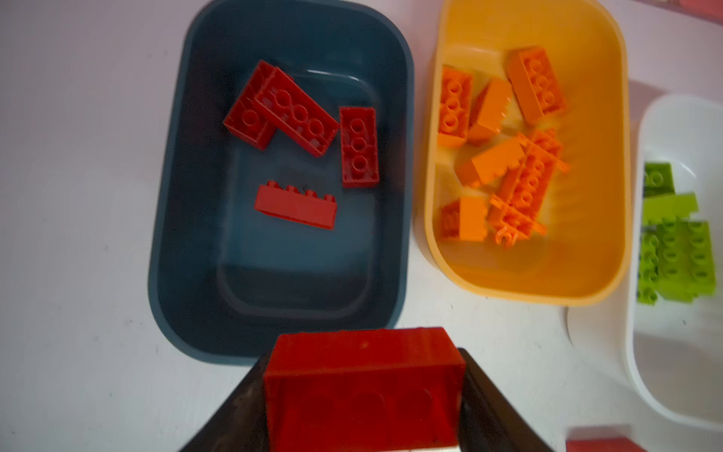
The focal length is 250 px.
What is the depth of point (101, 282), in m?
0.21
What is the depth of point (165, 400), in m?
0.21
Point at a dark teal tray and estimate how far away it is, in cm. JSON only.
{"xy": [252, 277], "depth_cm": 22.2}
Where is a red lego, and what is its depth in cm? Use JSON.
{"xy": [292, 206], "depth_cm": 20.2}
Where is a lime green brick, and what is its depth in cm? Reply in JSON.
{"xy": [664, 208], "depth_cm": 23.5}
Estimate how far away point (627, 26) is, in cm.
30.1
